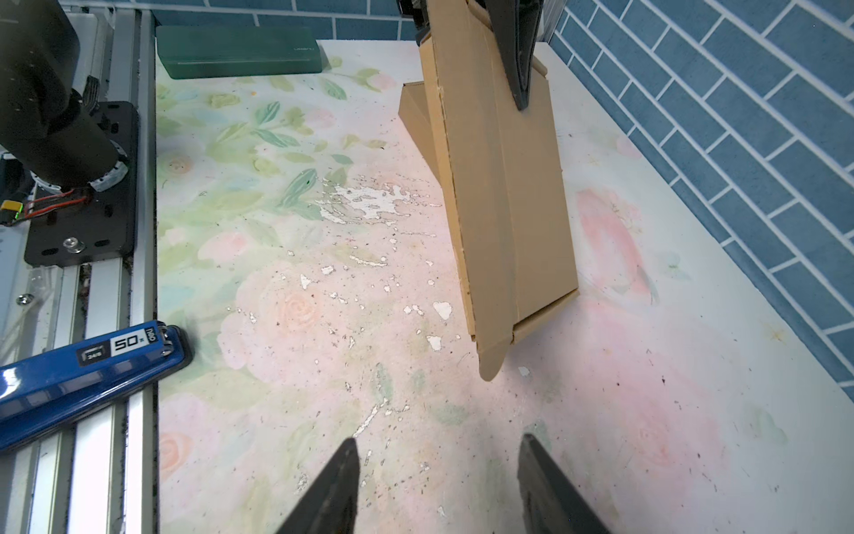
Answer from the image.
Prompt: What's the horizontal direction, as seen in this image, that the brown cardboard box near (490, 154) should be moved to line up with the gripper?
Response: left

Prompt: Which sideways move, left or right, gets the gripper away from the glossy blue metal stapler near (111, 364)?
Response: right

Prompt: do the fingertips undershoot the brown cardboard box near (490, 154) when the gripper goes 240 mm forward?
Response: No

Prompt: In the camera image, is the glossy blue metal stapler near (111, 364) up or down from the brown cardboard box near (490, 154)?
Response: down

